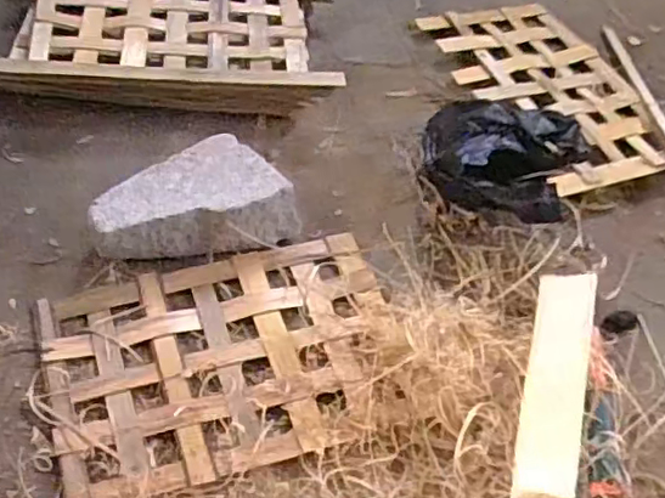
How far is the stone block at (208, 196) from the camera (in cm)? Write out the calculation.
Edge pixels: (89, 225), (290, 181)
Actual size ≈ 23.1 cm
Apparent size = √((290 − 89)² + (225 − 181)²) = 206 px
Focal length ≈ 700 px
Depth = focal length × actual size / apparent size = 700 × 23.1 / 206 = 78.5 cm
